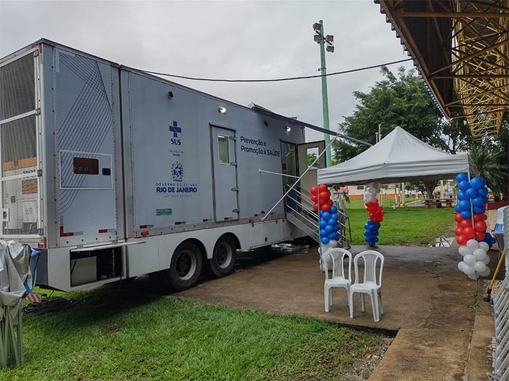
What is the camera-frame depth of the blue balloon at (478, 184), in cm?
622.3
